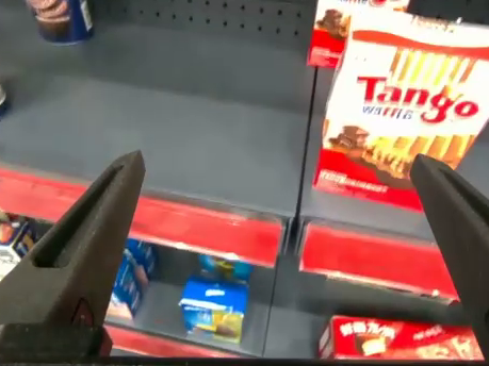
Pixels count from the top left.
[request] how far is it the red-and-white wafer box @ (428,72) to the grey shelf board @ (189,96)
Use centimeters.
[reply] 25.7 cm.
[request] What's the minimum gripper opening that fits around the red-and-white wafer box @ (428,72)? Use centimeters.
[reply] 10.3 cm.
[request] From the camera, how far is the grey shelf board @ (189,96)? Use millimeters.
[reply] 395 mm.
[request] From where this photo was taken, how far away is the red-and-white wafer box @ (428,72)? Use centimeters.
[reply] 21.7 cm.
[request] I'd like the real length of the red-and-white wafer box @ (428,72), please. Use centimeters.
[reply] 15.0 cm.
